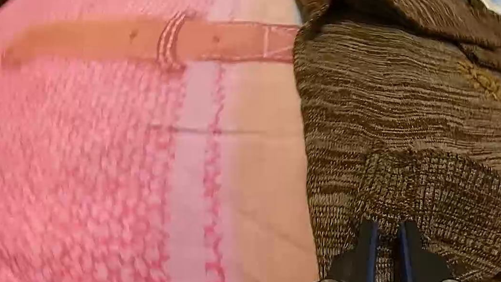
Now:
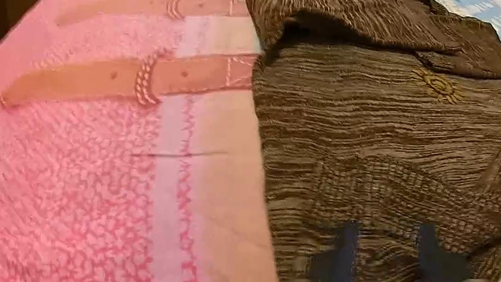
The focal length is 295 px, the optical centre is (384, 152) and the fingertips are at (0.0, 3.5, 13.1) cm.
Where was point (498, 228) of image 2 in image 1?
out of view
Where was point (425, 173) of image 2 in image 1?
[488, 170]
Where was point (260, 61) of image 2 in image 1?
[303, 33]
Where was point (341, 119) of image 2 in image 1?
[391, 106]
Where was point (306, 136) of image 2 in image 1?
[355, 121]
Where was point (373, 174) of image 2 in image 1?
[427, 175]
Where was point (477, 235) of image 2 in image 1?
out of view
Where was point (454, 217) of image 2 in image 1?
out of view
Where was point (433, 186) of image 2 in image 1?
[494, 185]
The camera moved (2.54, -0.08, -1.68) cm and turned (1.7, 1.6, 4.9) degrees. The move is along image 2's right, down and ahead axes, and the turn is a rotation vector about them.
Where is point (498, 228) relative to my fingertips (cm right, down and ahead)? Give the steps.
Match in image 1: out of view, so can't triangulate
Estimated depth ≈ 16.2 cm
Right of the camera ≈ 6.8 cm
Down from the camera ≈ 4.5 cm
Offset = (right, down, depth) − fingertips = (6.8, 4.5, 16.2) − (0.0, 3.5, 13.1) = (6.8, 1.0, 3.1) cm
If I closed now, would that point be between the fingertips? no
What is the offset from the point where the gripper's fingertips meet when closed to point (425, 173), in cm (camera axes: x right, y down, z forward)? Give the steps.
Match in image 1: (488, 170)
Lens distortion: small
Corrected for the turn = (488, 170) rotated by (-1.7, -1.6, -4.9) degrees = (481, 170)
Parallax in x = 481 − 425 = 56 px
Pixels from centre = 481 − 384 = 97 px
Depth = (focal length × move right − pixels from centre × move ahead) ÷ parallax = (295 × 2.54 − 97 × (-1.68)) ÷ 56 = (749.3 − (-162.96)) ÷ 56 = 912.26 ÷ 56 = 16.3 cm
Right of the camera = (x − centre x) × depth ÷ focal length = (425 − 384) × 16.3 ÷ 295 = 2.3 cm
Down from the camera = (y − centre y) × depth ÷ focal length = (173 − 152) × 16.3 ÷ 295 = 1.2 cm
Offset = (right, down, depth) − fingertips = (2.3, 1.2, 16.3) − (0.0, 3.5, 13.1) = (2.3, -2.3, 3.2) cm
If I closed now, would that point be between the fingertips? no
